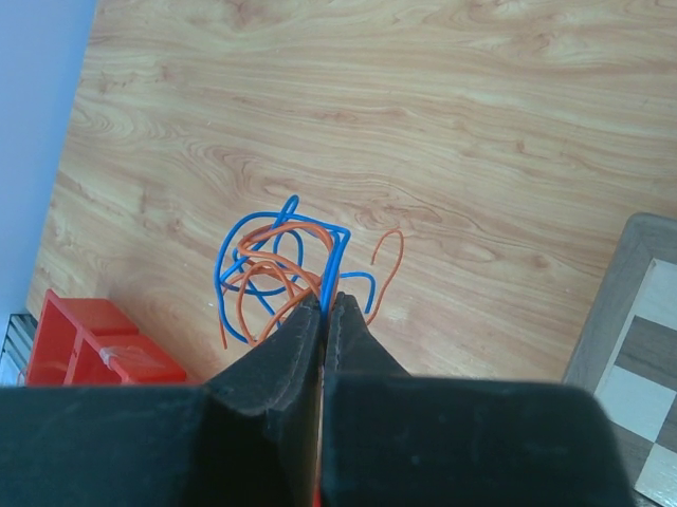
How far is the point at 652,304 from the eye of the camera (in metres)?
0.244

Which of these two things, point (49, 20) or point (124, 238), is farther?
point (49, 20)

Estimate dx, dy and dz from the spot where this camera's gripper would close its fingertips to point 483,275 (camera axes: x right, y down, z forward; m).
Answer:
(0.110, -0.001, 0.179)

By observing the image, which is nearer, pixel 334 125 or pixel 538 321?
pixel 538 321

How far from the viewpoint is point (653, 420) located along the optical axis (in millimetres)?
239

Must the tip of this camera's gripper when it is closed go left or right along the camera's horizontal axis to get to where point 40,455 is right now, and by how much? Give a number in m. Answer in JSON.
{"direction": "left", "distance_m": 0.016}

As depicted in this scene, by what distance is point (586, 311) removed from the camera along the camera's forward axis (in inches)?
11.23

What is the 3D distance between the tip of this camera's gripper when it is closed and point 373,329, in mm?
239

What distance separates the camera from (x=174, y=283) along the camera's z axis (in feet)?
1.846

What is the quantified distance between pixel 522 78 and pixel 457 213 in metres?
0.107

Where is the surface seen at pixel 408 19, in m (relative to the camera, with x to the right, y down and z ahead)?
(0.061, -0.202, 0.388)

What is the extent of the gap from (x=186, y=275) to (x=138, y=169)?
203 millimetres

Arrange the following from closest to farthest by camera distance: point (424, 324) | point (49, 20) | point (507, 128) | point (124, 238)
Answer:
point (507, 128), point (424, 324), point (124, 238), point (49, 20)

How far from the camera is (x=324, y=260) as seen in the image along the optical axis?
41.7cm

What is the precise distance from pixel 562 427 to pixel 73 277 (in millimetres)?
837

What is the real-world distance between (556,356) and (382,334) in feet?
0.439

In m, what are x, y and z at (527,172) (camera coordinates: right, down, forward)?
(0.132, -0.057, 0.316)

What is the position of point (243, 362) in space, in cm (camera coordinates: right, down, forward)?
(-1.9, 2.2, 9.0)

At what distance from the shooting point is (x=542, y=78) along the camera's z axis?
1.035 feet

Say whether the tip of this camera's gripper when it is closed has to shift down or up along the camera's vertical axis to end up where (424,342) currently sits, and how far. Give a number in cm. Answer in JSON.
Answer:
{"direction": "down", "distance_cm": 5.2}

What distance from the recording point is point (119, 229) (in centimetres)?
66.0

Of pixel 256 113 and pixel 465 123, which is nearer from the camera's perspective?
pixel 465 123

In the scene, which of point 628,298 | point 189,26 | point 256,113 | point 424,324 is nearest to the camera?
point 628,298

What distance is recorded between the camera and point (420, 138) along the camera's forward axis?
37.0 centimetres

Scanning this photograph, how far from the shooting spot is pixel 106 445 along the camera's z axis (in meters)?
0.032

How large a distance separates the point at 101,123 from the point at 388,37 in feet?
1.783

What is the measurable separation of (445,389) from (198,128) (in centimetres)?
58.3
